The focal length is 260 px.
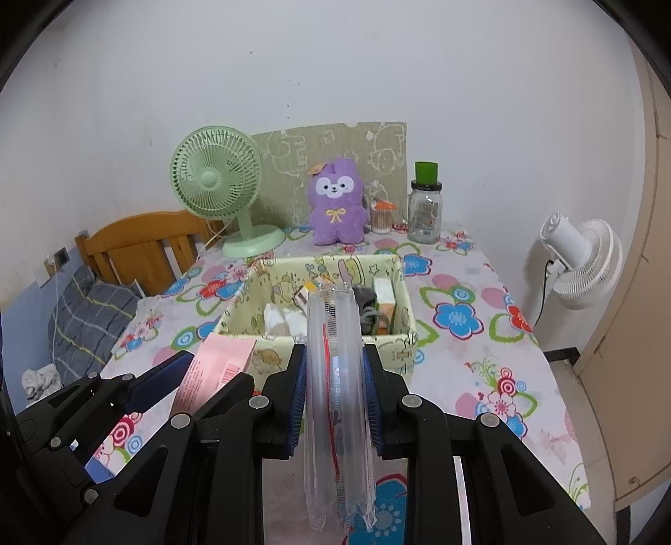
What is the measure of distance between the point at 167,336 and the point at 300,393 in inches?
15.94

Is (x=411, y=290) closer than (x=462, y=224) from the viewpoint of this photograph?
Yes

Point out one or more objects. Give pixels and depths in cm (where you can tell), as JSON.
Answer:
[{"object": "clear plastic bag", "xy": [338, 411]}, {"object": "table", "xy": [482, 352], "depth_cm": 29.8}]

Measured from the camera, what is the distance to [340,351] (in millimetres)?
98

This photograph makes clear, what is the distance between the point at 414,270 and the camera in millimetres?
482

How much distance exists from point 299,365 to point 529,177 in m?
0.823

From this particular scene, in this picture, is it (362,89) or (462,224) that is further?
(462,224)

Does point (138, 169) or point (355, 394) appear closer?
point (355, 394)

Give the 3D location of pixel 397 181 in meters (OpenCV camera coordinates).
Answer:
(0.170, -0.283, 0.635)

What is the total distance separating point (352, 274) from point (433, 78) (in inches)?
22.43

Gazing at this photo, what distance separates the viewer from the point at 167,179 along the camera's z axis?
0.673 meters

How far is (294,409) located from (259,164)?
1.660 feet

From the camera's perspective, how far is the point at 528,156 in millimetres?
513

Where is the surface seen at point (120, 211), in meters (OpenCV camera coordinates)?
(-0.859, -0.307, 0.741)

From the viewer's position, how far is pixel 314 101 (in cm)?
53.4

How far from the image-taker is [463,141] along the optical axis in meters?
0.542

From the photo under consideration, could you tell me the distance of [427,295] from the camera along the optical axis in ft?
1.355

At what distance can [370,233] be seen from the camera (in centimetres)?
64.6
